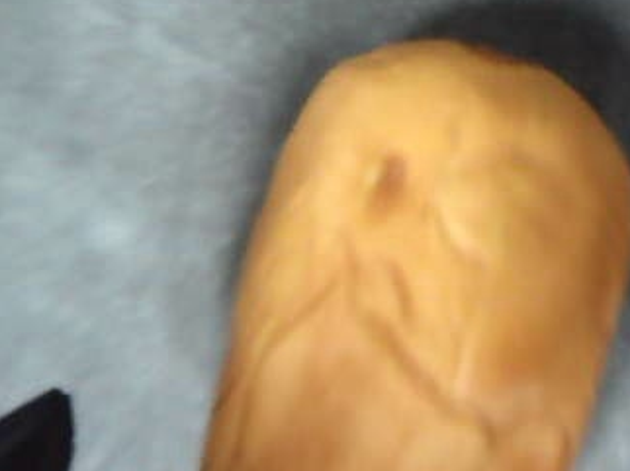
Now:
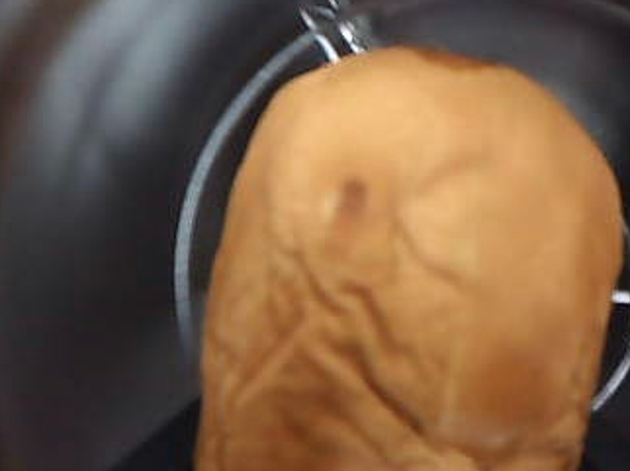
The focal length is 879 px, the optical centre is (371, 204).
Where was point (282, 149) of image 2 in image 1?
moved
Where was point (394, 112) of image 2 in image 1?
moved
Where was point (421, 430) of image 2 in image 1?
moved
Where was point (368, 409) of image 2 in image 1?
moved
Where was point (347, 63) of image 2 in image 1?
moved
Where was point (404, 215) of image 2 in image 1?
moved
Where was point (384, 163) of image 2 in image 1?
moved
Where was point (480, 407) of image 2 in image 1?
moved
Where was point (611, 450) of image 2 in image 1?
on the gripper
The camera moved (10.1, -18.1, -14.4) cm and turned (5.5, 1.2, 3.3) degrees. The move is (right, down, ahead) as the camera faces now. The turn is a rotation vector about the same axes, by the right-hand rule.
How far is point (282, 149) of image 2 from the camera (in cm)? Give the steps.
Same point in image 1: it moved, so can't triangulate
Estimated depth ~ 8.7 cm
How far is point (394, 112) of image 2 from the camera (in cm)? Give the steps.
Same point in image 1: it moved, so can't triangulate
Estimated depth ~ 8.5 cm
